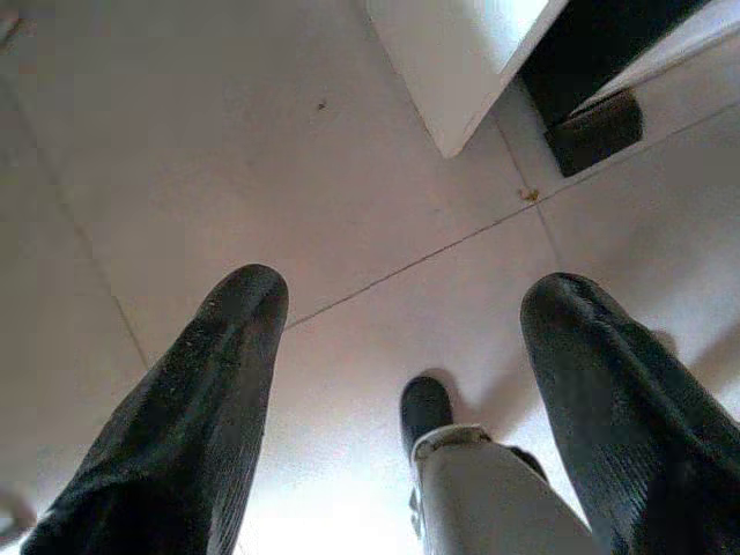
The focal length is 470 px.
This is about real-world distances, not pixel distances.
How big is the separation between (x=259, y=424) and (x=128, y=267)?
62.0cm

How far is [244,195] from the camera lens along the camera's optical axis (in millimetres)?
625

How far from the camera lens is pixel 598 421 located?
73 mm

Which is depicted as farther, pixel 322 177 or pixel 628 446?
pixel 322 177

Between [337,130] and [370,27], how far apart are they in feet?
0.49

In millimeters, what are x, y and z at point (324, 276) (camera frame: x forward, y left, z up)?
(619, 65, -3)

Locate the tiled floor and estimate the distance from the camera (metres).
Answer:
[232, 174], 0.628 metres

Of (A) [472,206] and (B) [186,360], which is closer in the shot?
(B) [186,360]

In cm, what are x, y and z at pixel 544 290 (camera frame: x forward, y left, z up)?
(9.6, -3.5, -0.3)

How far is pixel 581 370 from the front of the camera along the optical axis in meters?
0.08

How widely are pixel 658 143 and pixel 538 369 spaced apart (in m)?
0.68

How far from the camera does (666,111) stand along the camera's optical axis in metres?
0.64

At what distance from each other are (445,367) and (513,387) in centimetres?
9.2

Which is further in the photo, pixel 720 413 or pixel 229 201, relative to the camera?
pixel 229 201

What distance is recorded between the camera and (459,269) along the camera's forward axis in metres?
0.62

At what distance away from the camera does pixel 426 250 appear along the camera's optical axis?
2.035 ft

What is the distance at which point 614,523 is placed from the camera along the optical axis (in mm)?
70

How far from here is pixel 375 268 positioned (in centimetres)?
62.1
